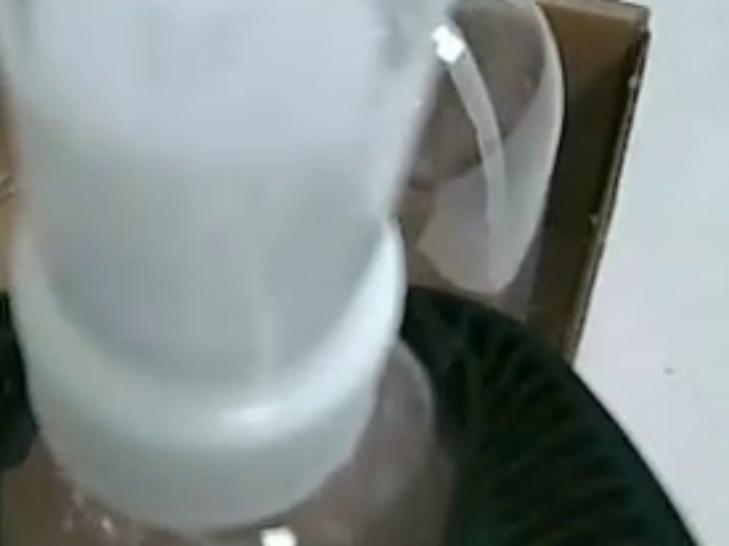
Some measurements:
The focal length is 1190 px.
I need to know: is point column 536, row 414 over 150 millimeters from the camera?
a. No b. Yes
a
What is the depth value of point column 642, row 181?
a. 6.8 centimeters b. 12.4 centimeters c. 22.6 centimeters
c
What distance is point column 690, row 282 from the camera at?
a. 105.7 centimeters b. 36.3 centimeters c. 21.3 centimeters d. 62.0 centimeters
c
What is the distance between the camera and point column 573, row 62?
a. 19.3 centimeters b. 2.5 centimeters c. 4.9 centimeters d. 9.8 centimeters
a
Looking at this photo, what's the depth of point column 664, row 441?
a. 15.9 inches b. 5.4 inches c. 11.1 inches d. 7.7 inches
d
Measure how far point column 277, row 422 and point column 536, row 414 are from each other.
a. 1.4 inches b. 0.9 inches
b
